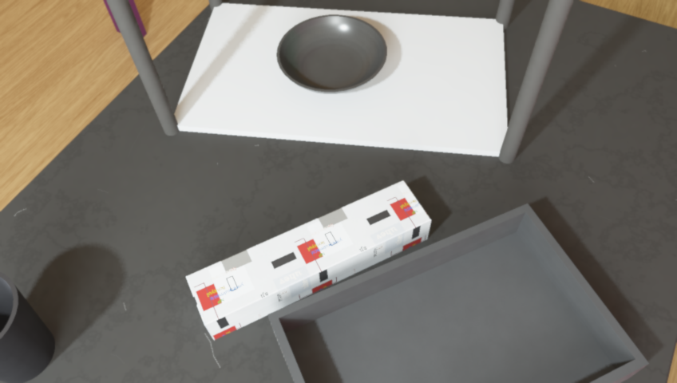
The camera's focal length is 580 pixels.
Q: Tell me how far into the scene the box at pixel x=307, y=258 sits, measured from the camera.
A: 44.6 centimeters
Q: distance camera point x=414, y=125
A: 55.1 centimeters
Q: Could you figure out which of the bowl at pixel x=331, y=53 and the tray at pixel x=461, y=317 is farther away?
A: the bowl
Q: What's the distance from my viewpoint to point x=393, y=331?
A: 44.3 centimeters
